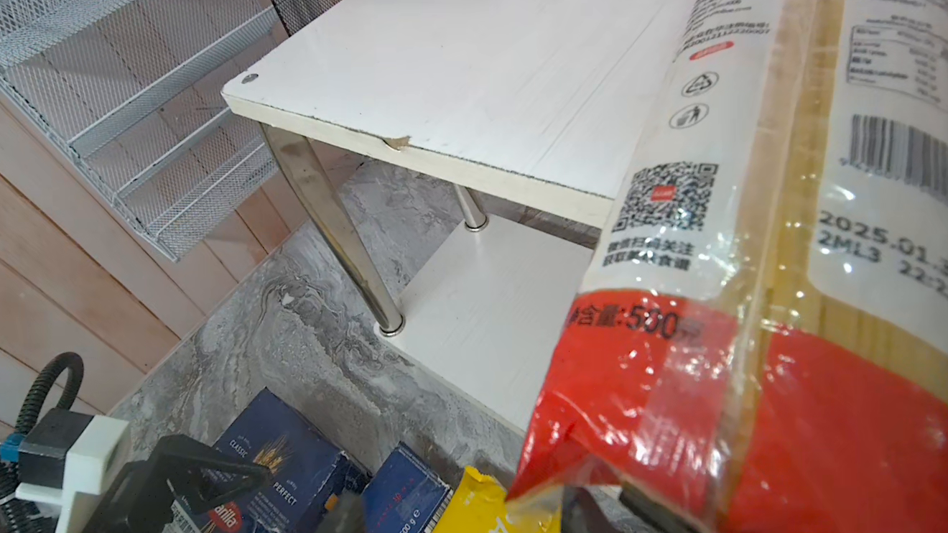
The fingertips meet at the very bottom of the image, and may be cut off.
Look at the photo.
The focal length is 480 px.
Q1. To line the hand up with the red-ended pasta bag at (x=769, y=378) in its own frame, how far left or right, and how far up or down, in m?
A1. right 0.061 m and up 0.022 m

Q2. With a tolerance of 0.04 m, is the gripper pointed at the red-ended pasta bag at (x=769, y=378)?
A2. nope

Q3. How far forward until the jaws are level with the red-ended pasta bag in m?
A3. 0.013 m

